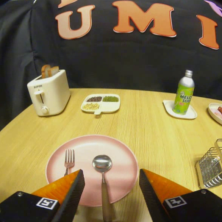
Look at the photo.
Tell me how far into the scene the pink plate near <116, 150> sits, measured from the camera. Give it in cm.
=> 28.7
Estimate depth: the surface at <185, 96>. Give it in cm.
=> 39.1
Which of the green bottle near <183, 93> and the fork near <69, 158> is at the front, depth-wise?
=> fork
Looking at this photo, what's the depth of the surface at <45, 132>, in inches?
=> 14.3
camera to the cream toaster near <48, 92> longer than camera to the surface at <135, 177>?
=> yep
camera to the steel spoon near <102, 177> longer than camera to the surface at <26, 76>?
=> nope
